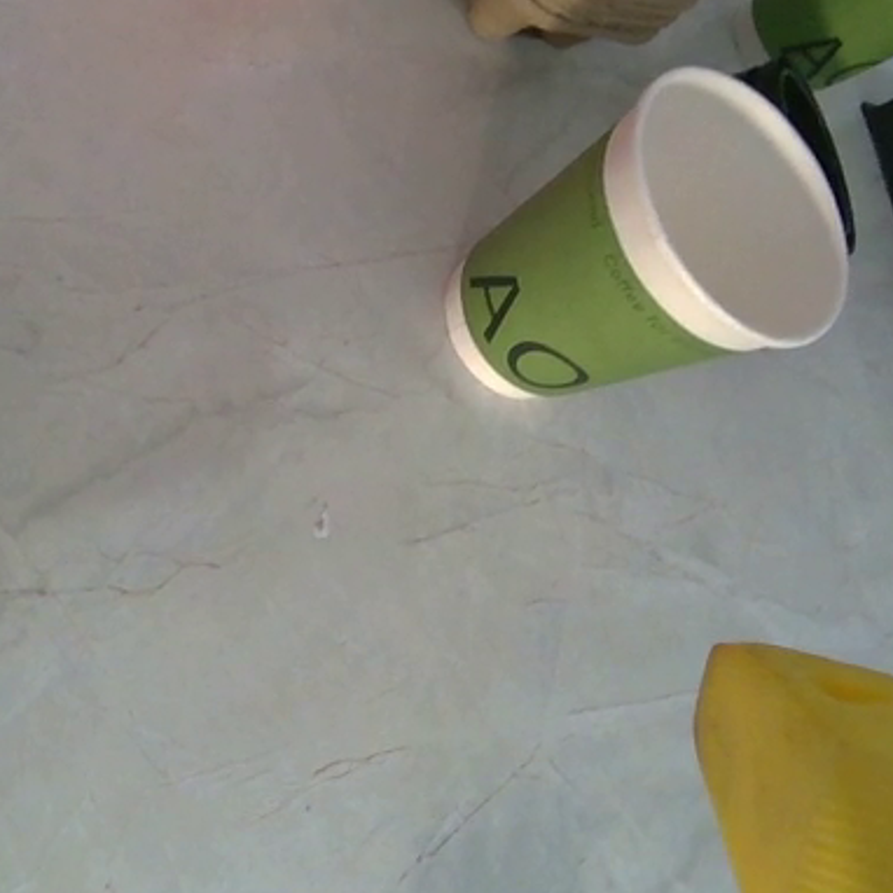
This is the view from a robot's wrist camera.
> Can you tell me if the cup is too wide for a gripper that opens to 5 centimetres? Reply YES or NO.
YES
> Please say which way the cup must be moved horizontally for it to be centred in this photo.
left
